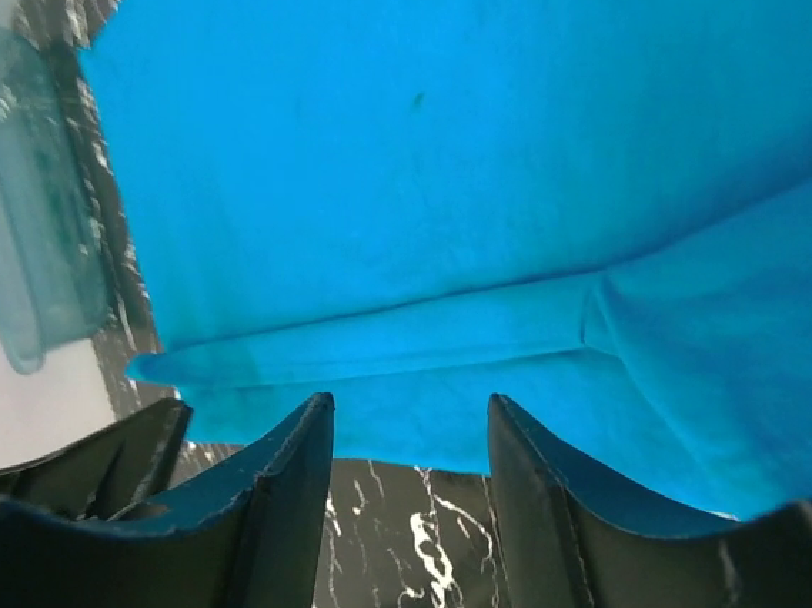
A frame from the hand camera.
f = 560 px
how far in front of the tool tip is the blue cloth @ [411, 201], along the approach
Roughly is fine.
12 centimetres
If the jaws kept going straight ahead, would they pass within 1.3 centimetres of the blue cloth @ [411, 201]?
No
